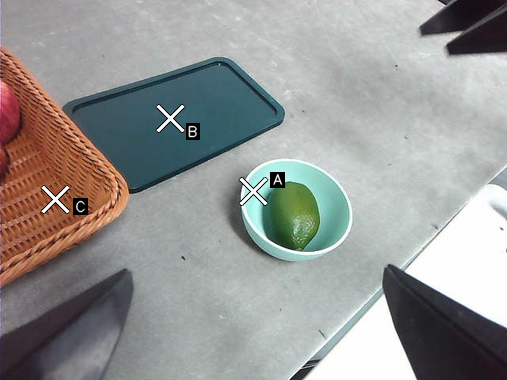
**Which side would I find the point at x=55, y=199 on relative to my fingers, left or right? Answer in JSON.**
{"result": "left"}

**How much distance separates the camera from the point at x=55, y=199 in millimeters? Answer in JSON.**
{"result_mm": 378}

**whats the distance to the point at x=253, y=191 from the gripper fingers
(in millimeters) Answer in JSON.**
{"result_mm": 288}

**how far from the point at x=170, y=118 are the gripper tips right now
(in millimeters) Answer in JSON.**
{"result_mm": 405}

